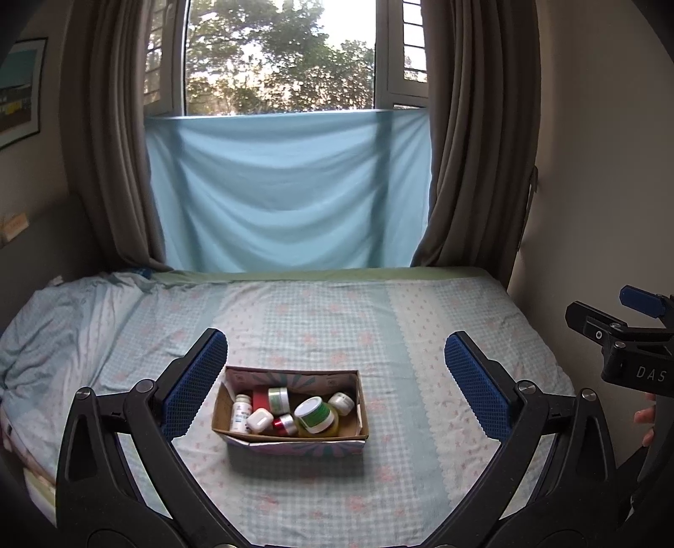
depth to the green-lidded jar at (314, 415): 45 centimeters
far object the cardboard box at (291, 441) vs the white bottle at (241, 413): the white bottle
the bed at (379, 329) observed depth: 76 centimeters
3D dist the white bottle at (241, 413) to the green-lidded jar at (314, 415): 17 centimeters
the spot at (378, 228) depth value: 117 centimeters
